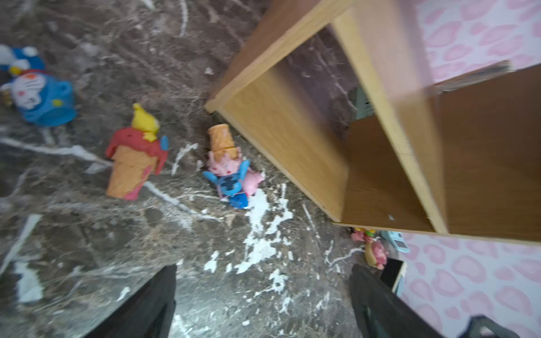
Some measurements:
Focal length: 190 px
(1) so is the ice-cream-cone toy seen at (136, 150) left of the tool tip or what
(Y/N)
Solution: Y
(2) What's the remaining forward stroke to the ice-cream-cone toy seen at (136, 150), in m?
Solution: 0.080 meters ahead.
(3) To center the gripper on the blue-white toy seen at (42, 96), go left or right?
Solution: From what I can see, left.
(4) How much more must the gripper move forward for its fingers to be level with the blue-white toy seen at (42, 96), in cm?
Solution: 6.9 centimeters more.
